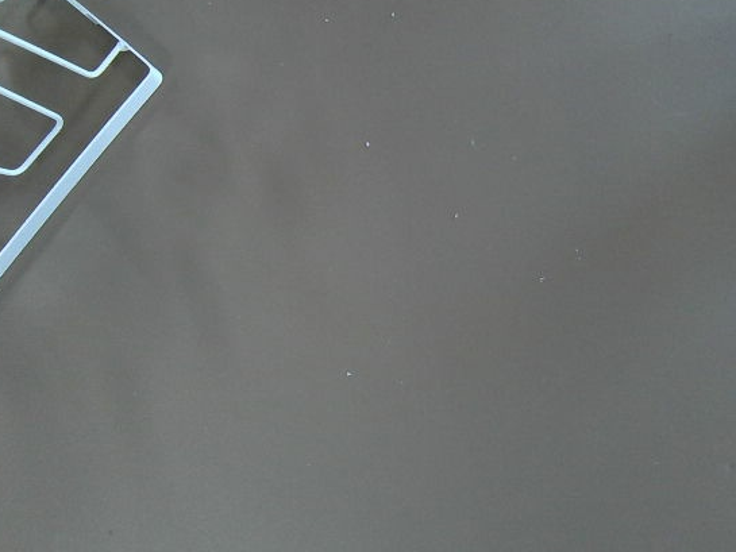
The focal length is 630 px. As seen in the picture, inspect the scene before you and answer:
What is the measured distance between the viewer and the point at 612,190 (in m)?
0.35

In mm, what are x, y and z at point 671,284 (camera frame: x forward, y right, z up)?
(342, 168, -5)

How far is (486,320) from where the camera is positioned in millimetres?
351

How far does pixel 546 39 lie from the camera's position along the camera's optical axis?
0.35 metres

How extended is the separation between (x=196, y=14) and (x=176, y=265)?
14.9 centimetres

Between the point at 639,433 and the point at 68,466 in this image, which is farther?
the point at 68,466

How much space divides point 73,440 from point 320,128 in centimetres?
23.0

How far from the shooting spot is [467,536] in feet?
1.14

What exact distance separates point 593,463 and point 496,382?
0.07 m

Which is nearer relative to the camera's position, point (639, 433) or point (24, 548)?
point (639, 433)

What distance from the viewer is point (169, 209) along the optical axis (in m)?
0.37

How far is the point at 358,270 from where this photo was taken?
359mm

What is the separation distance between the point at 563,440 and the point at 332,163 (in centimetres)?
20.3

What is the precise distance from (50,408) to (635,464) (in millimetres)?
333

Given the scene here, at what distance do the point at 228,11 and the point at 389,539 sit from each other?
31.8cm

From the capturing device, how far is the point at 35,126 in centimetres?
38.0

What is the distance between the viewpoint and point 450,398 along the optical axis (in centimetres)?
35.1

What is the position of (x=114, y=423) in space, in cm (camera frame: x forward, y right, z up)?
(36.9, -14.6, -8.5)

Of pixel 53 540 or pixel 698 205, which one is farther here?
pixel 53 540

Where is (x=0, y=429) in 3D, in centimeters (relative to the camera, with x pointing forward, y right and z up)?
(37.5, -21.4, -9.0)

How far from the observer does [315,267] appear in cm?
36.1
